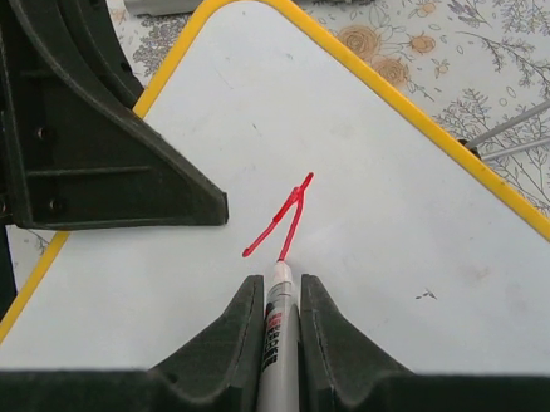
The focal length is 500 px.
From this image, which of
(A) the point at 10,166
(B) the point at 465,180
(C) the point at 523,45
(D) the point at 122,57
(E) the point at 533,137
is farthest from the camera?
(C) the point at 523,45

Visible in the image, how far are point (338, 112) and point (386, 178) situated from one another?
0.030 meters

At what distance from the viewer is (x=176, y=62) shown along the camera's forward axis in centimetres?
19.4

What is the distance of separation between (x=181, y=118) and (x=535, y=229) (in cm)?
13.9

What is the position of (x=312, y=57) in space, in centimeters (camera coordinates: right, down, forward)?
(1.4, -5.4, 18.2)

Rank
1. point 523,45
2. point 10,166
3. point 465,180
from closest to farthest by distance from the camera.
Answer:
1. point 465,180
2. point 10,166
3. point 523,45

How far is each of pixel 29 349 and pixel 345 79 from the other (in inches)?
7.95

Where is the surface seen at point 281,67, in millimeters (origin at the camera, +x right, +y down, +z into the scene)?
(3, -51, 185)

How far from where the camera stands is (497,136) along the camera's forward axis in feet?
1.233

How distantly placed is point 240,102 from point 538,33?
1.074ft

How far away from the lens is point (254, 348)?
0.312 ft

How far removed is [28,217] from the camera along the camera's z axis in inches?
7.88

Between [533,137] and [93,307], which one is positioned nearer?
[93,307]

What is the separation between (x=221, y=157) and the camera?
0.199 metres

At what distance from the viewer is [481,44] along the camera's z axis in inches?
16.00

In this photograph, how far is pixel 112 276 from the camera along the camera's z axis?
22.5cm

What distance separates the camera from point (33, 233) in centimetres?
41.3

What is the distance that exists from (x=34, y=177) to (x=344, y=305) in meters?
0.134

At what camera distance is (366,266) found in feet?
0.627

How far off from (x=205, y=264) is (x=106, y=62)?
0.316ft

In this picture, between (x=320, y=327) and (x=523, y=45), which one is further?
(x=523, y=45)

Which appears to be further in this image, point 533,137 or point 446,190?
point 533,137

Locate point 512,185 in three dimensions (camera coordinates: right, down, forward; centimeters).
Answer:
(17.7, -1.5, 36.1)
